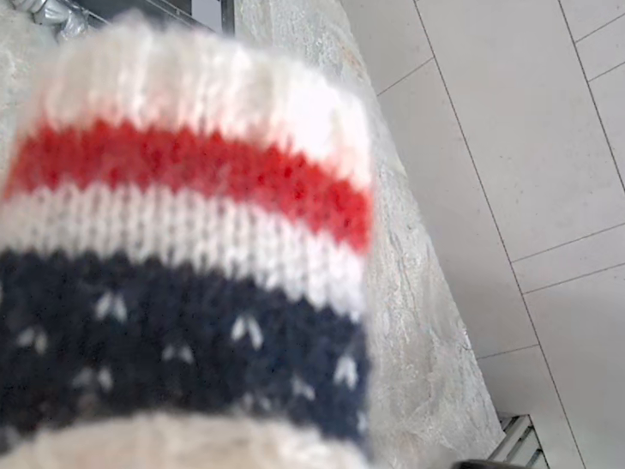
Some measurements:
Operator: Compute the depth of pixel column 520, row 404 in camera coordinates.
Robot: about 77.6 centimetres
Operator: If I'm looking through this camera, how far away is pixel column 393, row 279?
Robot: about 63.6 centimetres
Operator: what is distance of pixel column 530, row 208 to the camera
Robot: about 72.9 centimetres
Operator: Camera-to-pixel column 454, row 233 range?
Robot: about 77.7 centimetres
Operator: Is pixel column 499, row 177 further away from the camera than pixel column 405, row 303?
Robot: yes
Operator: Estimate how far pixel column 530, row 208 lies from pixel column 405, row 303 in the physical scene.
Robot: about 18.9 centimetres
